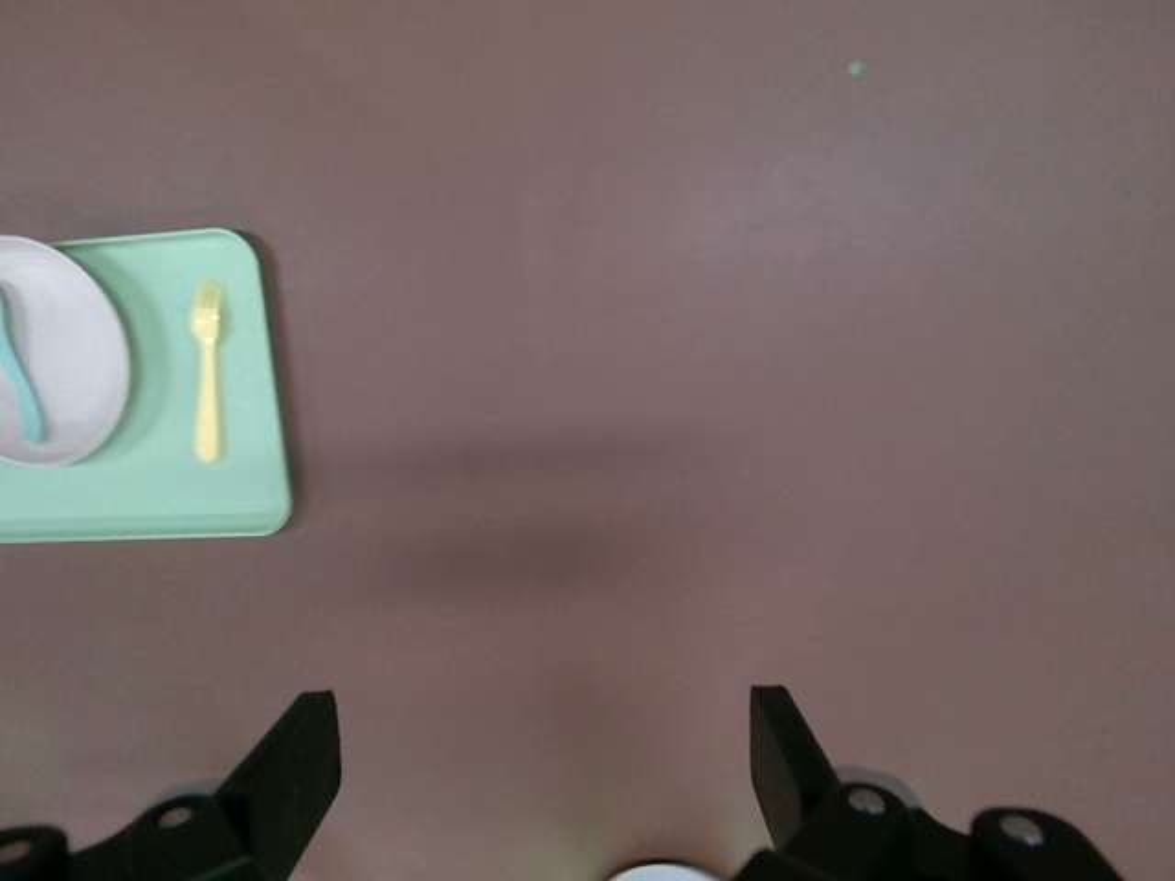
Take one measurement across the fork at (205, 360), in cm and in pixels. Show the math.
Physical size ≈ 15.7 cm
Edges: (204, 461), (206, 281)
Size in the image = √((206 − 204)² + (461 − 281)²) = 180 px
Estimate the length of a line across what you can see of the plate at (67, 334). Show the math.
Physical size ≈ 18.3 cm
Edges: (65, 256), (65, 463)
Size in the image = 463 − 256 = 207 px
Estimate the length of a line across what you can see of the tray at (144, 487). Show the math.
Physical size ≈ 26.9 cm
Edges: (137, 235), (146, 536)
Size in the image = √((146 − 137)² + (536 − 235)²) = 301 px
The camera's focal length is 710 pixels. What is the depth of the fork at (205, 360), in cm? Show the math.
Depth = focal length × physical size ÷ size in the image = 710 × 15.7 ÷ 180 = 61.9 cm
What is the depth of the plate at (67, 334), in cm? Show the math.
Depth = focal length × physical size ÷ size in the image = 710 × 18.3 ÷ 207 = 62.8 cm
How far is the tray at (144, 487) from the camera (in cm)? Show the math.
Depth = focal length × physical size ÷ size in the image = 710 × 26.9 ÷ 301 = 63.5 cm
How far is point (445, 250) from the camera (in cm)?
56.9
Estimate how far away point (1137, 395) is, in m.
0.52
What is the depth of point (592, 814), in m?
0.65
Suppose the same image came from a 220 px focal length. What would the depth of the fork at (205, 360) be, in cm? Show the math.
Depth = focal length × physical size ÷ size in the image = 220 × 15.7 ÷ 180 = 19.2 cm
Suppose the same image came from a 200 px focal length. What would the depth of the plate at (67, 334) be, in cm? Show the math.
Depth = focal length × physical size ÷ size in the image = 200 × 18.3 ÷ 207 = 17.7 cm
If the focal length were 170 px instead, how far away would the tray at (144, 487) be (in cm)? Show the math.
Depth = focal length × physical size ÷ size in the image = 170 × 26.9 ÷ 301 = 15.2 cm
